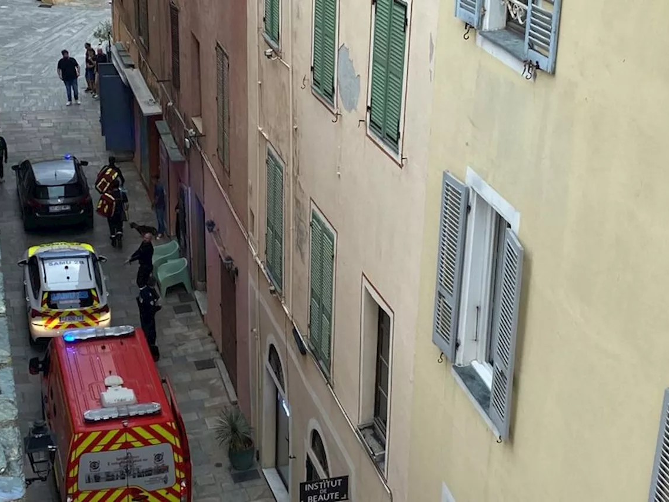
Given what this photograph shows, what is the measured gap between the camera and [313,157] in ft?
43.2

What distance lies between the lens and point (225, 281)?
20.3 m

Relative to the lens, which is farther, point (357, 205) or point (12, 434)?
point (357, 205)

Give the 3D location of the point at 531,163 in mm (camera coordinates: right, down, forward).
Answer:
(1287, -572, 7585)

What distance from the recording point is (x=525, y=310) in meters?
7.91

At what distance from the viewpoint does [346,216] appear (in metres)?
12.0

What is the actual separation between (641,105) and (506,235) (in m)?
2.26

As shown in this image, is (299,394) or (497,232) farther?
(299,394)

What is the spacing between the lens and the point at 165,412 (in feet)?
49.0

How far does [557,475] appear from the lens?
760 cm

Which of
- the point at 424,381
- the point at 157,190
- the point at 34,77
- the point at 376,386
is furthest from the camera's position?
the point at 34,77

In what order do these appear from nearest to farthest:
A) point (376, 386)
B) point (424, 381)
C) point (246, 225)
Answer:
point (424, 381)
point (376, 386)
point (246, 225)

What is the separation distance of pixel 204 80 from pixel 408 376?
1141cm

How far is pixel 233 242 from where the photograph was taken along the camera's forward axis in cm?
1925

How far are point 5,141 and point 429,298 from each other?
25.2 metres

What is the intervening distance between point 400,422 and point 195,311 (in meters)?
13.5

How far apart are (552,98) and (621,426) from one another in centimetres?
206

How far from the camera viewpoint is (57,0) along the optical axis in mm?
52187

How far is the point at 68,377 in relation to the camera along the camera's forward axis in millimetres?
15708

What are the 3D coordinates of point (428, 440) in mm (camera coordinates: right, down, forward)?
(820, 1650, 10125)

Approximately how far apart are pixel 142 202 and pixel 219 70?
36.8ft

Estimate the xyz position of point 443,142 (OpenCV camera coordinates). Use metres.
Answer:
(0.86, -0.86, 9.16)

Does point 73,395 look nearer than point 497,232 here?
No
